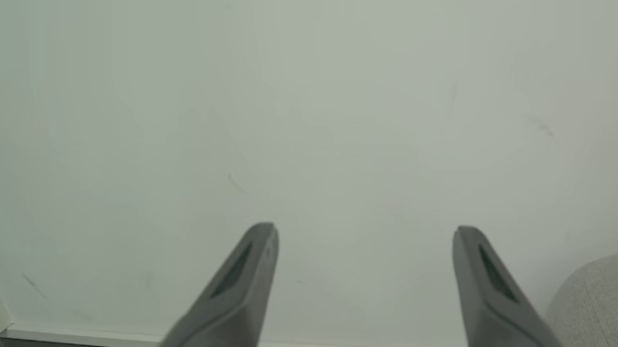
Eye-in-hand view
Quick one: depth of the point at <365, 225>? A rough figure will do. 64 cm
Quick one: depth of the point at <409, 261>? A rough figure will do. 64 cm
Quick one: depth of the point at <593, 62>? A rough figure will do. 47 cm
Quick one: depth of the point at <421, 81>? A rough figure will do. 55 cm
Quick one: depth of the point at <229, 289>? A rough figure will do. 9 cm
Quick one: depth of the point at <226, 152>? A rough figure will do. 67 cm
